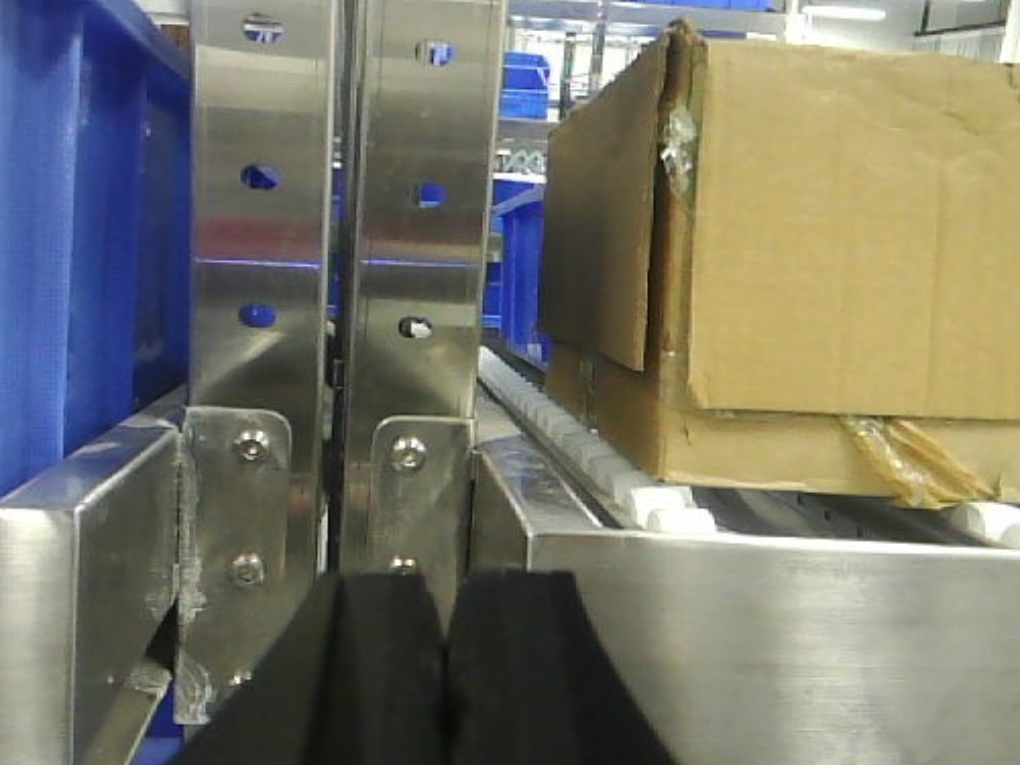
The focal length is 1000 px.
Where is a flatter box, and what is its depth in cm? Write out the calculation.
Location: (805, 243)
Edges: (814, 489), (844, 52)
Size in the image = √((844 − 814)² + (489 − 52)²) = 438 px
Physical size ≈ 18.3 cm
Distance from the camera = focal length × physical size / size in the image = 1000 × 18.3 / 438 = 41.8 cm
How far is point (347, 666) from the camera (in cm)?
9.5
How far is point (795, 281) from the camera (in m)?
0.422
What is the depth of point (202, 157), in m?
0.332
